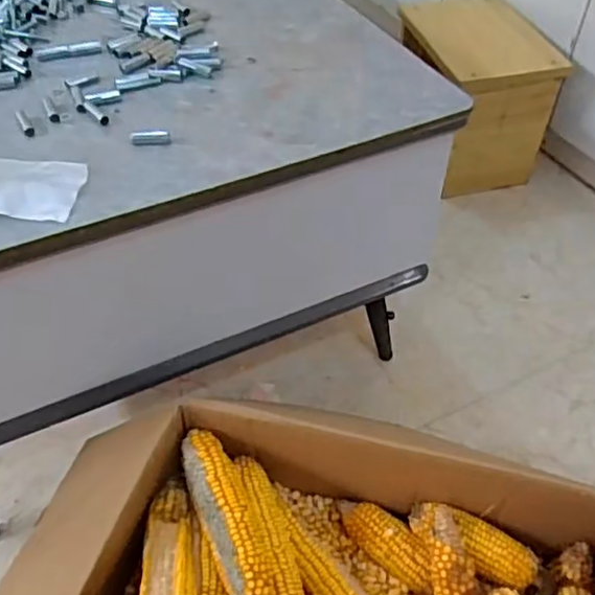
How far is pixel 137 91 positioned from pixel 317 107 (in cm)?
20.4

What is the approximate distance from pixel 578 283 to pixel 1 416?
3.205ft

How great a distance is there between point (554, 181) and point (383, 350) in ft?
2.16

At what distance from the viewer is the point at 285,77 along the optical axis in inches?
29.40

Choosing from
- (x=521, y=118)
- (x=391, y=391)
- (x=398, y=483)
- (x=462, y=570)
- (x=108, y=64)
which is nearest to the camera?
(x=462, y=570)

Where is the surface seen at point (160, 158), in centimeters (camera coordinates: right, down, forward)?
(-13.8, -14.0, 64.3)

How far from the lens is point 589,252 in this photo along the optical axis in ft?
3.99

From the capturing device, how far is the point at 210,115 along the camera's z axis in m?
0.69

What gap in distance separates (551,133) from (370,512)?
1007 mm

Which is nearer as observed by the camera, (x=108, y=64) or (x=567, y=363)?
(x=108, y=64)

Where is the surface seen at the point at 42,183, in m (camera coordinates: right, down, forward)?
(-0.239, -0.107, 0.596)

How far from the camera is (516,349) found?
3.535 feet

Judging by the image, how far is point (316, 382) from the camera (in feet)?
3.38

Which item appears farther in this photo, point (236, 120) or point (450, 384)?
point (450, 384)

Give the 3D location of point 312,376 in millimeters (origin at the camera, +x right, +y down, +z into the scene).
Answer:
(24, 129, 1037)

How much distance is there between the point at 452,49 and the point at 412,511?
0.88 metres

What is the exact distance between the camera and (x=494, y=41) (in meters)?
1.21

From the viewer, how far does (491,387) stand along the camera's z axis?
1.02 metres

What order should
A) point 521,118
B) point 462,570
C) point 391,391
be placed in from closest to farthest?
point 462,570 < point 391,391 < point 521,118

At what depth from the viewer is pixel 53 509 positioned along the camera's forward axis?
0.72 meters

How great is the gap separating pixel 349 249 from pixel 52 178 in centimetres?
36.8

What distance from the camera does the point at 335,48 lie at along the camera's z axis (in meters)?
0.80
